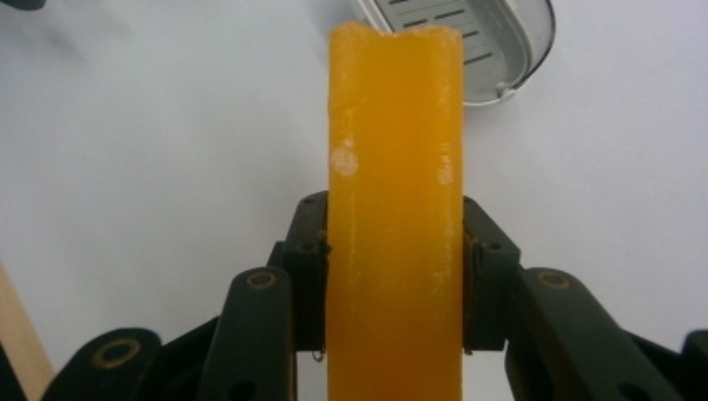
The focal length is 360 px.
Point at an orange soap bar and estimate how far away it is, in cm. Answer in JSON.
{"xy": [394, 209], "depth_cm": 8.1}
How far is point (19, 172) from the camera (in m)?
0.218
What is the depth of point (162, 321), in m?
0.211
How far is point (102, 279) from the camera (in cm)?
21.2
